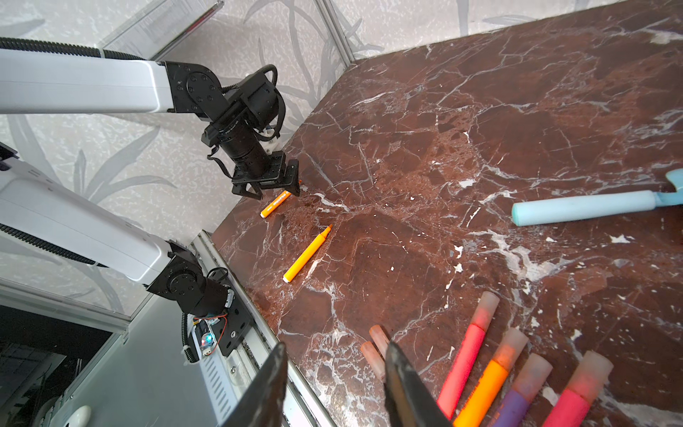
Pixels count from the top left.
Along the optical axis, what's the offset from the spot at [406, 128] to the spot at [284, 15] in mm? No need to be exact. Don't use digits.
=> two hundred fifteen millimetres
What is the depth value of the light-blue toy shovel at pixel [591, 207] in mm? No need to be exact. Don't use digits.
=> two hundred thirty-eight millimetres
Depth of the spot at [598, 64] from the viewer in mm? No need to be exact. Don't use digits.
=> three hundred thirty-nine millimetres
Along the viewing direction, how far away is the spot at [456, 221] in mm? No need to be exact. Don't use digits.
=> three hundred twenty-five millimetres
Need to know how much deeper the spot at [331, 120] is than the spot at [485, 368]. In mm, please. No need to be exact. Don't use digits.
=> four hundred thirty-nine millimetres
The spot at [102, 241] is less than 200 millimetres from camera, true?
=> no
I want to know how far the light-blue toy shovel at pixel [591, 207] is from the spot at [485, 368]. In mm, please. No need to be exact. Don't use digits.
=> one hundred eighty-two millimetres
